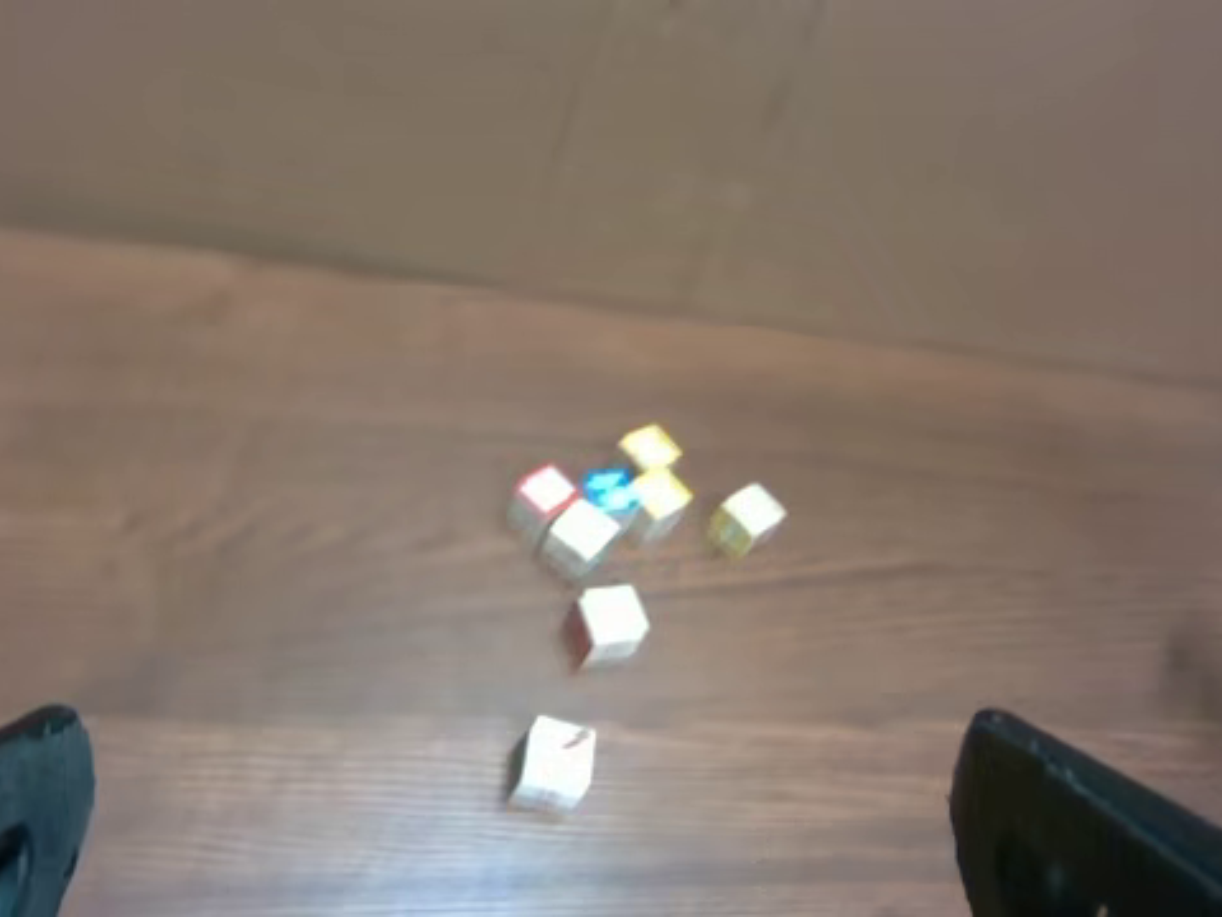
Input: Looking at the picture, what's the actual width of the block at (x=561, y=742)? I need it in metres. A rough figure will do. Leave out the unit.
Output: 0.03
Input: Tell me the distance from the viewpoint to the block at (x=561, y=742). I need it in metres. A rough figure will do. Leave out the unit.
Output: 0.40
